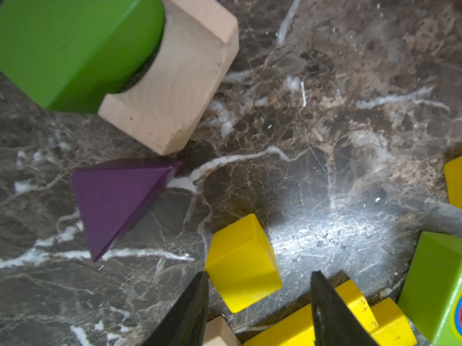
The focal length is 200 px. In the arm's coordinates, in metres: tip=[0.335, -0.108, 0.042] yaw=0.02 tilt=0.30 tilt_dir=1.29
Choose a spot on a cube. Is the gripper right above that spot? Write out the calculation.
Cube: pixel (243, 263)
Going straight down, the gripper lands at: (259, 281)
Offset right in the picture ~ -0.008 m
Offset up in the picture ~ 0.009 m
Picture right, in the arm's axes = (cos(yaw), sin(yaw)) = (cos(0.02), sin(0.02)) = (1.000, 0.020)
Picture up, in the arm's axes = (-sin(yaw), cos(yaw)) = (-0.020, 1.000)
Move = offset right * picture right + offset up * picture up = -0.008 * (1.000, 0.020) + 0.009 * (-0.020, 1.000) = (-0.008, 0.009) m
Goal = tip + move = (0.335, -0.108) + (-0.008, 0.009) = (0.327, -0.099) m
Distance to move = sqrt((-0.008)**2 + 0.009**2) = 0.012 m
Lined up (within 0.02 m)? 0.012 < 0.02, so yes
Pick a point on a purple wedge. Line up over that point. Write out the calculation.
Purple wedge: pixel (116, 200)
Going straight down, the gripper lands at: (259, 281)
Offset right in the picture ~ -0.061 m
Offset up in the picture ~ 0.040 m
Picture right, in the arm's axes = (cos(yaw), sin(yaw)) = (cos(0.02), sin(0.02)) = (1.000, 0.020)
Picture up, in the arm's axes = (-sin(yaw), cos(yaw)) = (-0.020, 1.000)
Move = offset right * picture right + offset up * picture up = -0.061 * (1.000, 0.020) + 0.040 * (-0.020, 1.000) = (-0.062, 0.039) m
Goal = tip + move = (0.335, -0.108) + (-0.062, 0.039) = (0.273, -0.069) m
Distance to move = sqrt((-0.062)**2 + 0.039**2) = 0.073 m
Lined up before moving (within 0.02 m)? 0.073 >= 0.02, so no
